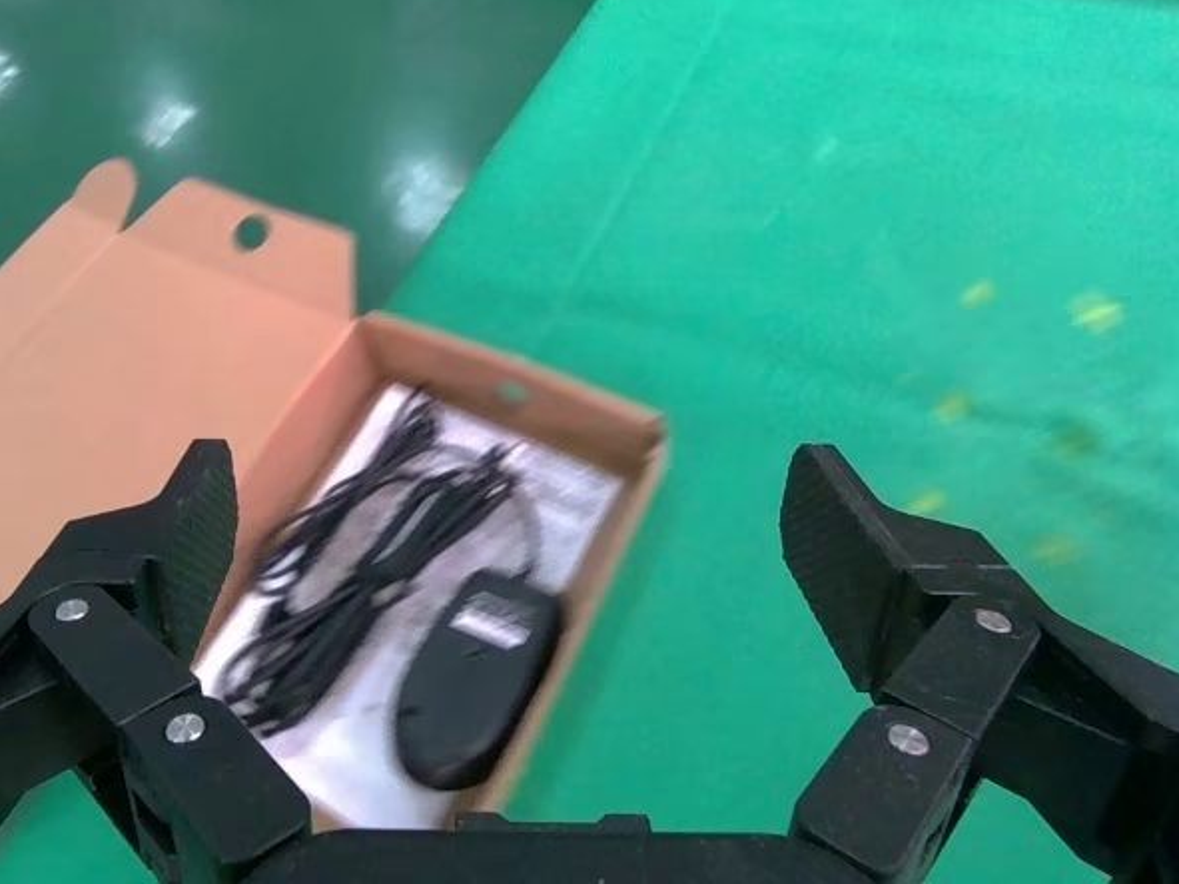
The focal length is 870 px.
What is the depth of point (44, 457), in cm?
45.0
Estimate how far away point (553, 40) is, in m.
0.607
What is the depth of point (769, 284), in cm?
47.4
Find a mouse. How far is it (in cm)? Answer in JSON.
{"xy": [487, 649], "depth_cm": 37.9}
